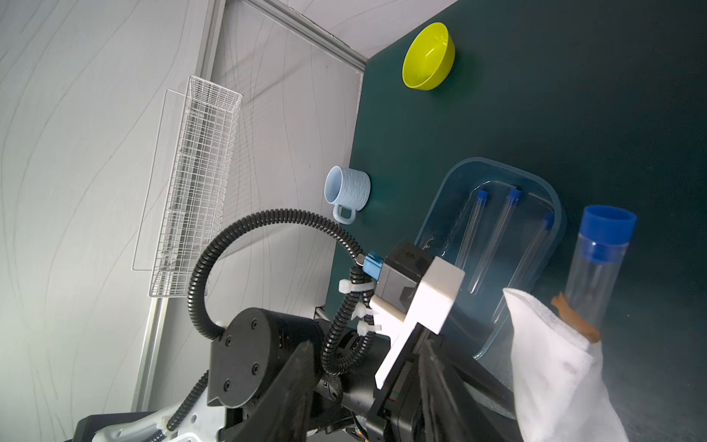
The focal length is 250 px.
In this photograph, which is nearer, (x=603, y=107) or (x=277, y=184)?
(x=603, y=107)

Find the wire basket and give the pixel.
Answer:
(194, 190)

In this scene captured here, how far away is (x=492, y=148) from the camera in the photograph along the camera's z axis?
0.391 m

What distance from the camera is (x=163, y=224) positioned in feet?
1.784

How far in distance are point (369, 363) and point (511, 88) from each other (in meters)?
0.419

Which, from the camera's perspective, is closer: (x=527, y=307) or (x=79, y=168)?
(x=527, y=307)

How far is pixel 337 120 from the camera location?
0.736 meters

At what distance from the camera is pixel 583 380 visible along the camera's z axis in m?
0.113

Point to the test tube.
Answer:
[600,264]

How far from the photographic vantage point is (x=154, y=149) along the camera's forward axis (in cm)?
53.4

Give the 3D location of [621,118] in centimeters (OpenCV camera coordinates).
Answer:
(30.4, -10.8, 27.2)

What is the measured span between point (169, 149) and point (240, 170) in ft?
0.471

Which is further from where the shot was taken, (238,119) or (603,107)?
(238,119)

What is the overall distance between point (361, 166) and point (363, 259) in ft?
1.817

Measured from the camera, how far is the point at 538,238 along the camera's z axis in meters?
0.320

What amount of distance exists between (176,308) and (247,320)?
0.534 meters

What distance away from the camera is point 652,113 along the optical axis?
25.3cm

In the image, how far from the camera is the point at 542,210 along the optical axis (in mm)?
321

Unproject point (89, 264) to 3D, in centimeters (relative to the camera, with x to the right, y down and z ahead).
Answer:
(-51.4, 7.9, 50.5)
